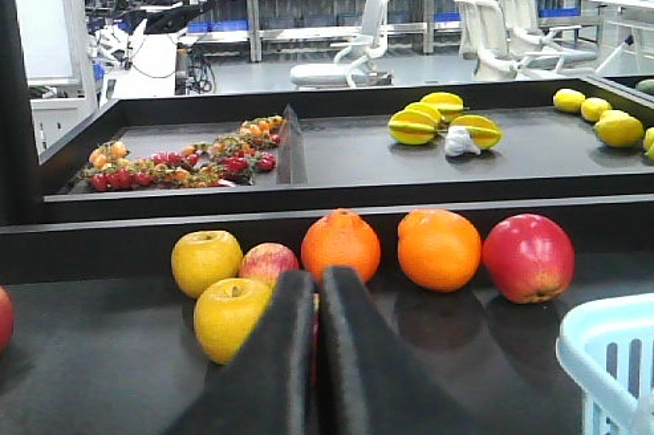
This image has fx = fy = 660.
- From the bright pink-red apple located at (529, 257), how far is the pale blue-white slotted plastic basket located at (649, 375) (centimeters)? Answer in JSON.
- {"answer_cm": 26.2}
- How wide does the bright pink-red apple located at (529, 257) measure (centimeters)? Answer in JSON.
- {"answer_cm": 9.3}
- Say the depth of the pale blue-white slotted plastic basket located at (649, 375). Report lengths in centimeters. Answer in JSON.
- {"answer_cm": 42.3}
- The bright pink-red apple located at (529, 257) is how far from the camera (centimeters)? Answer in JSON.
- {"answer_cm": 68.4}
